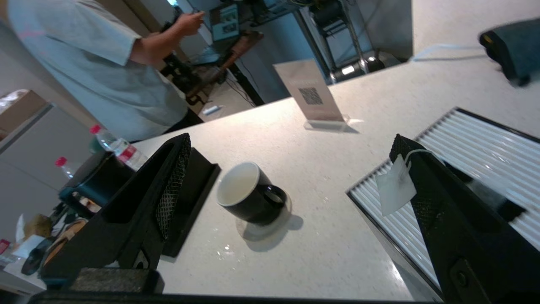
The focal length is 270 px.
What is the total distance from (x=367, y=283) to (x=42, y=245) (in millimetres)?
1137

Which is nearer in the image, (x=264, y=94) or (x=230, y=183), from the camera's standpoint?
(x=230, y=183)

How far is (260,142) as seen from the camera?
0.671m

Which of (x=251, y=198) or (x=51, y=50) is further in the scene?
(x=51, y=50)

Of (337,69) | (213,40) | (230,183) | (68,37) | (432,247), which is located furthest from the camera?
(213,40)

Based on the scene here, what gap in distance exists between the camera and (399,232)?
0.211 m

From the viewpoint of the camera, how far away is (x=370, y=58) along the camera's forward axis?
1.476 metres

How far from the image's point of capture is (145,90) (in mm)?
1079

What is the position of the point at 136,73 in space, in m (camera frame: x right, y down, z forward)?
(-0.523, -0.312, 1.047)

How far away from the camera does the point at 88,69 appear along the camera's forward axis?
97.4 centimetres

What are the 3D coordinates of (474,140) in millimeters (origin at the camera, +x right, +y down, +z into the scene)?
(167, -11, 226)

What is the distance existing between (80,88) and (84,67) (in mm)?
124

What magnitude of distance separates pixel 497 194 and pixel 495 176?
0.015 metres

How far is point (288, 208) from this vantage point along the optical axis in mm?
490

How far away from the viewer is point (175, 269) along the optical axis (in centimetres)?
54.6

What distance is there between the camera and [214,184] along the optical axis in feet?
2.176

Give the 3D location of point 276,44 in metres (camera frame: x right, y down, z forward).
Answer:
(0.023, -0.690, 1.718)

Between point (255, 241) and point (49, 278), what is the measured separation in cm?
44.4

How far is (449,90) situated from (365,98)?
14.8 centimetres

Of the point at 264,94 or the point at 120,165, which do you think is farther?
the point at 264,94

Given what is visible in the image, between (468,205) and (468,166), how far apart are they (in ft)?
0.544

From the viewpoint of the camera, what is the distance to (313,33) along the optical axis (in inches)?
65.20

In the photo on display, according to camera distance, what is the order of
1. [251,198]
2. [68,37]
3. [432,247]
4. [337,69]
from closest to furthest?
[432,247] < [251,198] < [68,37] < [337,69]
